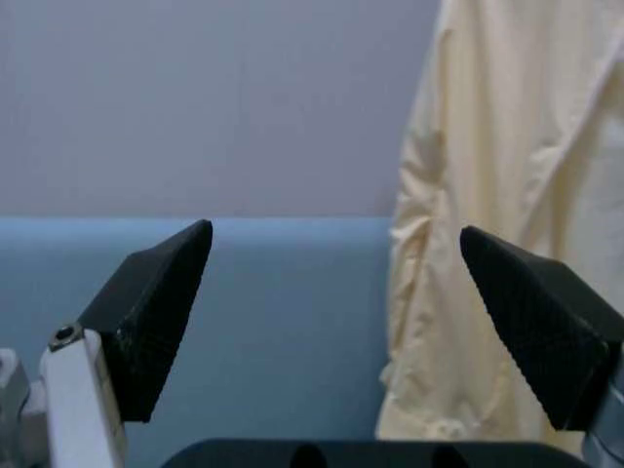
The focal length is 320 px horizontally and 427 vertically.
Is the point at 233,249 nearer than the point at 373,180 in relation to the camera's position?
Yes

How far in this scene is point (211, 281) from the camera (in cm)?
34.1

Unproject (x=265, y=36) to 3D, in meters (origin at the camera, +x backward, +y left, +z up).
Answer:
(-0.433, 0.058, 0.207)

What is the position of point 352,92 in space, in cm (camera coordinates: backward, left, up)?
(-46.4, -6.6, 15.9)

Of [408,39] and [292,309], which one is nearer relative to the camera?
[292,309]

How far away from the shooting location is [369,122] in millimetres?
473

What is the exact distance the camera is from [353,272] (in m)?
0.347

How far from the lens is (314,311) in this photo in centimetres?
34.1

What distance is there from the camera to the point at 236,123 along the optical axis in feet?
1.476

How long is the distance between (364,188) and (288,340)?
0.709 ft

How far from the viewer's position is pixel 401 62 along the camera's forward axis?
47.7cm

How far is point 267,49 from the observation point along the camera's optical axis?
1.426 ft

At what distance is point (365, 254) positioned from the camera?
354 millimetres

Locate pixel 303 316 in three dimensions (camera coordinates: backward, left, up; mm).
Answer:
(-343, 5, -65)

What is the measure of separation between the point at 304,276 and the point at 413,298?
5.00 inches

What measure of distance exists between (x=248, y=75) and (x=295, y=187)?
133 millimetres

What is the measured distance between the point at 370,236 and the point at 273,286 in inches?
4.83

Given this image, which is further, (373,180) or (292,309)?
(373,180)

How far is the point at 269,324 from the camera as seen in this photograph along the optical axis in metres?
0.352

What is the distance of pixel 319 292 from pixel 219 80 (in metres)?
0.270
